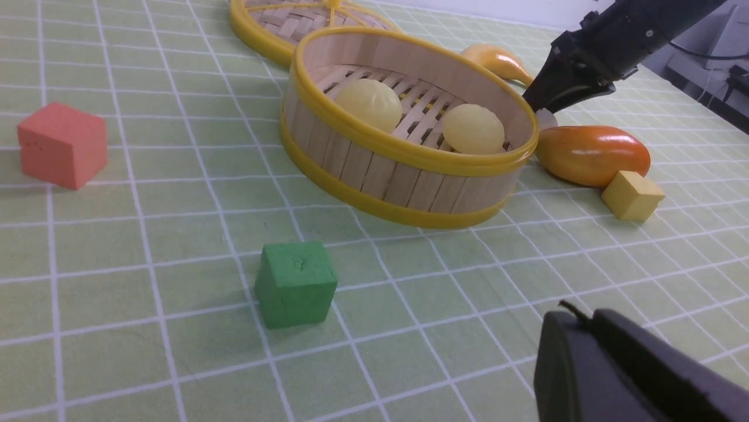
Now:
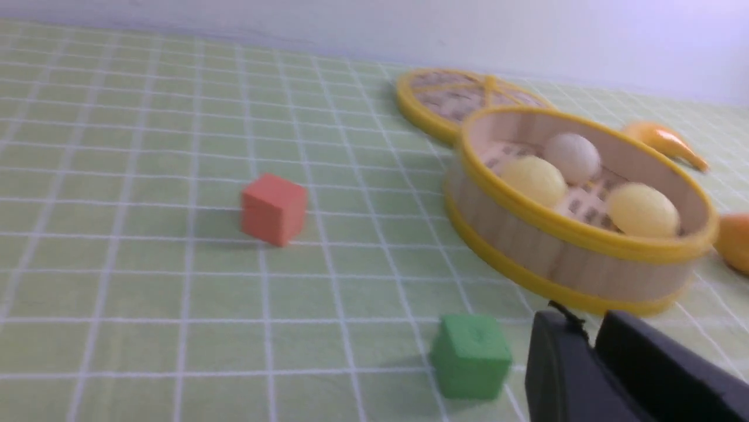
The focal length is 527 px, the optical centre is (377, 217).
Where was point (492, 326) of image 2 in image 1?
[317, 253]
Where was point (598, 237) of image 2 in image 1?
[430, 156]
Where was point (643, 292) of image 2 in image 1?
[473, 208]
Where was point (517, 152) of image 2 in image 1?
[360, 76]
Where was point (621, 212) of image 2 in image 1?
[453, 131]
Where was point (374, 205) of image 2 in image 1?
[197, 135]
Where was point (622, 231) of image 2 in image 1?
[454, 148]
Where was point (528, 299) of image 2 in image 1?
[361, 221]
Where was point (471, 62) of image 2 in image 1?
out of view
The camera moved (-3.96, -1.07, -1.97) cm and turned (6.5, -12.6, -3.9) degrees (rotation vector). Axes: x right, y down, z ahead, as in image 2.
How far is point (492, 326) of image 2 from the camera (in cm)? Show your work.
In image 1: (317, 253)
Lens distortion: small
Corrected for the turn = (317, 253) rotated by (-6.5, 12.6, 3.9) degrees = (429, 314)
Parallax in x = 429 - 492 = -63 px
Pixels from centre = 429 - 377 = 52 px
Depth = (focal length · move right - pixels from centre · move ahead) / parallax = (527 · (-3.96) - 52 · (-1.97)) / (-63) = (-2086.92 - (-102.44)) / (-63) = -1984.48 / (-63) = 31.5 cm
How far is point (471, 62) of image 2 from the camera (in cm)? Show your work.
In image 1: out of view, so can't triangulate
Depth ≈ 79.4 cm
